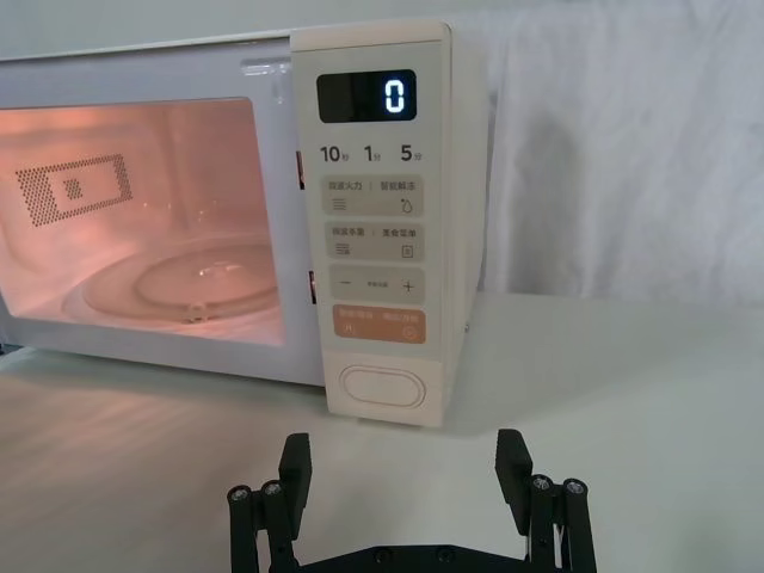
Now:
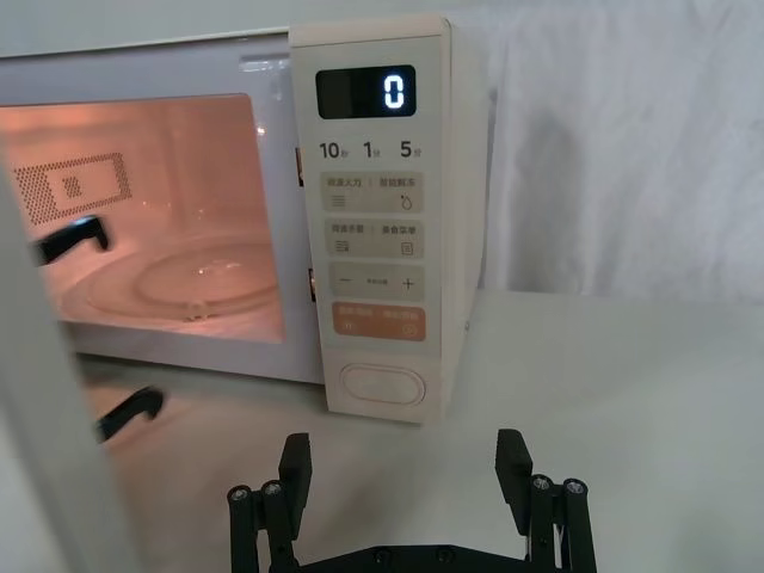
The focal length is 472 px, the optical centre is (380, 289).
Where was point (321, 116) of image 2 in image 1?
[322, 120]
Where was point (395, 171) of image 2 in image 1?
[396, 174]
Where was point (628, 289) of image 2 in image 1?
[627, 291]
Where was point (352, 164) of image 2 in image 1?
[353, 167]
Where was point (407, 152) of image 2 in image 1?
[408, 155]
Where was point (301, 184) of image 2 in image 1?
[302, 187]
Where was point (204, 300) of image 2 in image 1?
[205, 302]
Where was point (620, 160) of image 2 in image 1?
[619, 163]
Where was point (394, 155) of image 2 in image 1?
[395, 159]
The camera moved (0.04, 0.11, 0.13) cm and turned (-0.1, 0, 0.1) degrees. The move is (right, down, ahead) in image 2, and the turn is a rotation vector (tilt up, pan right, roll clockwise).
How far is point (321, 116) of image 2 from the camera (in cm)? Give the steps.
In image 1: (322, 120)
Lens distortion: small
Without the rotation = (322, 120) rotated by (0.1, 0, -0.1) degrees = (322, 119)
Disparity in y = 119 − 116 = 3 px, too small to triangulate
Depth ≈ 24.9 cm
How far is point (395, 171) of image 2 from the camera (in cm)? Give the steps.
In image 1: (396, 174)
Lens distortion: small
Without the rotation = (396, 174) rotated by (0.1, 0, -0.1) degrees = (396, 173)
Disparity in y = 173 − 171 = 2 px, too small to triangulate
Depth ≈ 25.1 cm
